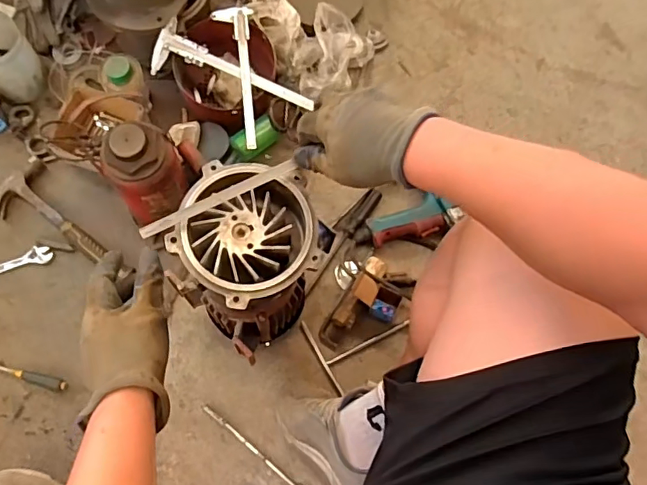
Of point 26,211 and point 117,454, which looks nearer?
point 117,454

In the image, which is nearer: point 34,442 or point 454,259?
point 454,259

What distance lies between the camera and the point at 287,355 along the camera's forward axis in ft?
3.12

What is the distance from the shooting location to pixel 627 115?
1.26 metres

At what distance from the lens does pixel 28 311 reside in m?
0.96

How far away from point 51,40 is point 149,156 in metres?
0.52

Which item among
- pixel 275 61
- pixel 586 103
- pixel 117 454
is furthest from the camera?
pixel 586 103

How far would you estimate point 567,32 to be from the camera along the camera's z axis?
133.3 cm

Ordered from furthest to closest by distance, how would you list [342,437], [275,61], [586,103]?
1. [586,103]
2. [275,61]
3. [342,437]

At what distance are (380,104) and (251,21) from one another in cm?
67.9

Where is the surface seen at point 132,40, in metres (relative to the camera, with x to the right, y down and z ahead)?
(-0.431, -0.450, 1.167)

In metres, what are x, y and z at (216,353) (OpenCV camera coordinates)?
(-0.206, 0.214, 0.953)

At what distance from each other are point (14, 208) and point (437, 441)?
927 millimetres

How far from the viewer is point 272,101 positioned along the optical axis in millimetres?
1045

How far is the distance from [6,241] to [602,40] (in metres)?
1.43

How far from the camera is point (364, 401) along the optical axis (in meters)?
0.76

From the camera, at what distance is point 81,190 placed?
1.03 metres

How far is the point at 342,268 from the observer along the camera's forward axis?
1019 millimetres

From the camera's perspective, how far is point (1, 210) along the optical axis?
99.8cm

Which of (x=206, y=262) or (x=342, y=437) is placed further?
(x=342, y=437)

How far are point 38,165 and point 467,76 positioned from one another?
95.2cm

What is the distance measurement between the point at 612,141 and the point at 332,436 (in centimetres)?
93.9

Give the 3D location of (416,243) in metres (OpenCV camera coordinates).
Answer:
(0.187, 0.006, 1.066)
